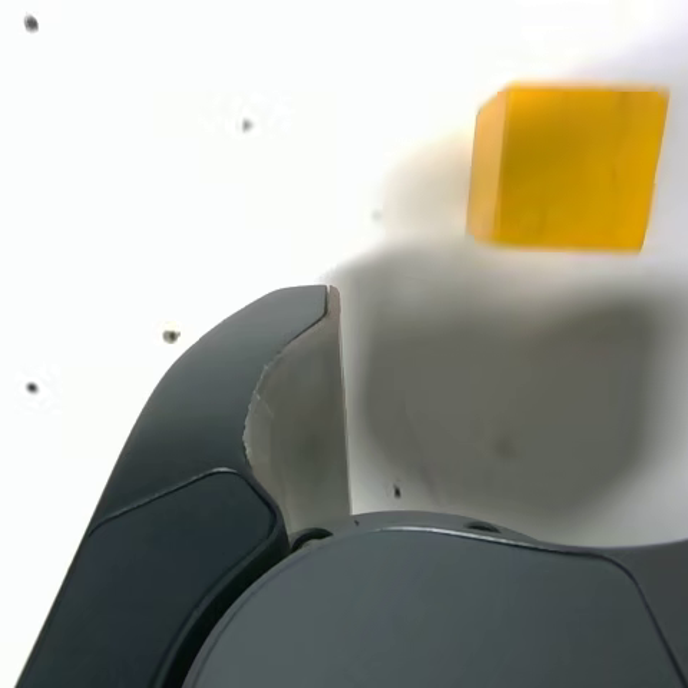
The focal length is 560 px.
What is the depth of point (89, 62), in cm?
17.7
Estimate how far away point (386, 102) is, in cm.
17.6
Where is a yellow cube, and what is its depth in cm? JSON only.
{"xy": [564, 164], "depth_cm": 14.5}
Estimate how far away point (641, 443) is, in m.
0.201
